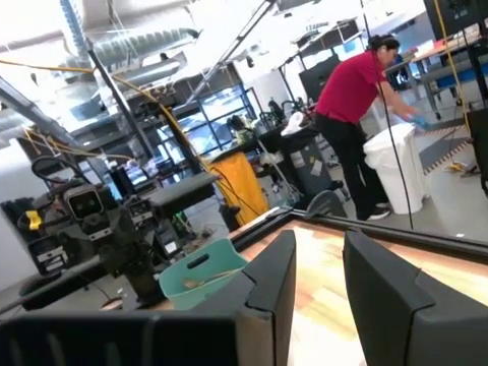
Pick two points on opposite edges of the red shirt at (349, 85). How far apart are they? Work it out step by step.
True span ≈ 33.7 cm
Endpoints: (332, 75), (374, 99)
Span in the image = √((374 − 332)² + (99 − 75)²) = 48 px
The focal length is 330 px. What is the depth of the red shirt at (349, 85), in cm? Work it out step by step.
Distance = focal length × true span ÷ span in the image = 330 × 33.7 ÷ 48 = 231.7 cm
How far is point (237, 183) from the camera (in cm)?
267.1
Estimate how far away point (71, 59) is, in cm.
357.5
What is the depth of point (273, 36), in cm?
476.1
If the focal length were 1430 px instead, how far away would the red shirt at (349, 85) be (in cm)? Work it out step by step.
Distance = focal length × true span ÷ span in the image = 1430 × 33.7 ÷ 48 = 1004.0 cm
